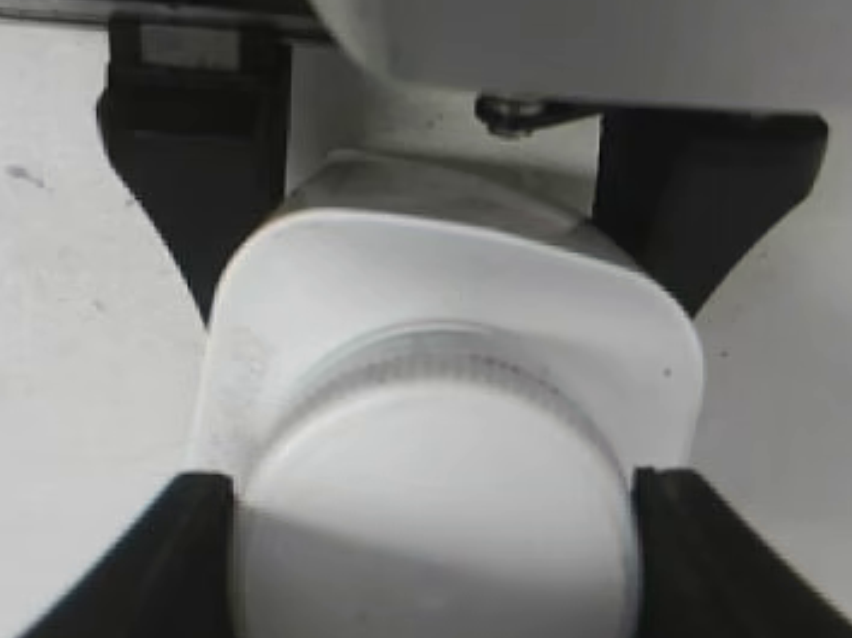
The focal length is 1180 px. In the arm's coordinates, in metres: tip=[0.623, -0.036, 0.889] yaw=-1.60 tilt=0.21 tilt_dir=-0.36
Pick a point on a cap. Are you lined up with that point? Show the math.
Cap: at (436, 591)
Going straight down, the gripper lands at: (437, 565)
Gap right in the image ≈ -0.001 m
Gap up in the image ≈ 0.005 m, ignoring height (the point only appears below the landing spot because of the viewpoint)
Image right, in the arm's axes = (cos(yaw), sin(yaw)) = (cos(-1.60), sin(-1.60)) = (-0.029, -1.000)
Image up, in the arm's axes = (-sin(yaw), cos(yaw)) = (1.000, -0.029)
Move = gap right × image right + gap up × image up = -0.001 × (-0.029, -1.000) + 0.005 × (1.000, -0.029) = (0.005, 0.001) m
Goal = tip + move = (0.623, -0.036) + (0.005, 0.001) = (0.628, -0.035) m
Distance to move = √(0.005² + 0.001²) = 0.005 m
Lined up (within 0.02 m)? 0.005 < 0.02, so yes
